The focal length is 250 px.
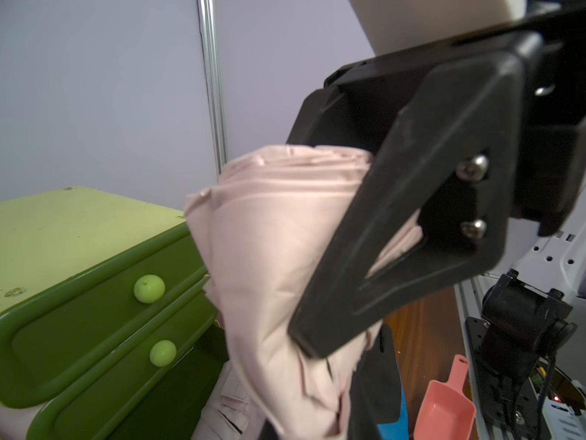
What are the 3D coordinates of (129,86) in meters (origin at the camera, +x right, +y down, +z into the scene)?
(-0.342, -0.260, 0.562)

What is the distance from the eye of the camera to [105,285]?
194 millimetres

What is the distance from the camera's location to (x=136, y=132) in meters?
0.587

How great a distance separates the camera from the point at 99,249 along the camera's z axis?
0.680 feet

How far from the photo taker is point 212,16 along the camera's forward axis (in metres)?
0.706

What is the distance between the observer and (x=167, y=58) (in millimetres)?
629

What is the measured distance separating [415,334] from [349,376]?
1.394ft

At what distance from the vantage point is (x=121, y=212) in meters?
0.269

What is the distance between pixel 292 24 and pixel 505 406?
2.643 ft

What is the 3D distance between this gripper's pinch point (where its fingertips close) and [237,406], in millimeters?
228

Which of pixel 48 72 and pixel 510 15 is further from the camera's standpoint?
pixel 48 72

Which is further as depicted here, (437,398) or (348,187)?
(437,398)

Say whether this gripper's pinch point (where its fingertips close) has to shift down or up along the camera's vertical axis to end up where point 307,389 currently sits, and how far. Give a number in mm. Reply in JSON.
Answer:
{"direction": "up", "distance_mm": 16}

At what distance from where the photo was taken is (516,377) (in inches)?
12.24

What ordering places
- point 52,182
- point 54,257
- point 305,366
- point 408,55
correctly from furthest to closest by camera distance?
point 52,182
point 54,257
point 408,55
point 305,366

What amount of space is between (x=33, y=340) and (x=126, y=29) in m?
0.598

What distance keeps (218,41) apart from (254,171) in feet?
2.716

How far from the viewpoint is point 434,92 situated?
0.210 ft

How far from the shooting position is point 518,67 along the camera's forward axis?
0.057 metres

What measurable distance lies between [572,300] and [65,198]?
633 mm

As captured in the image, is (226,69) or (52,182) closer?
(52,182)

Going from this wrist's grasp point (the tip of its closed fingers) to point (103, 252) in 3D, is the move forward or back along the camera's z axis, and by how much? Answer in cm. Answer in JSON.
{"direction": "forward", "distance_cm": 11.2}

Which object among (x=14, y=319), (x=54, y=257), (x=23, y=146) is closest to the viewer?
(x=14, y=319)

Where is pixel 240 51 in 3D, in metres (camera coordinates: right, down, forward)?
(-0.140, -0.426, 0.717)

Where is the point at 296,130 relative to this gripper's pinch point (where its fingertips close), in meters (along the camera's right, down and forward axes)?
(-0.004, -0.090, 0.011)

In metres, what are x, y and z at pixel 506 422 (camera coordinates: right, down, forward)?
(0.267, 0.236, 0.275)

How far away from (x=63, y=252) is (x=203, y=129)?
2.021 feet
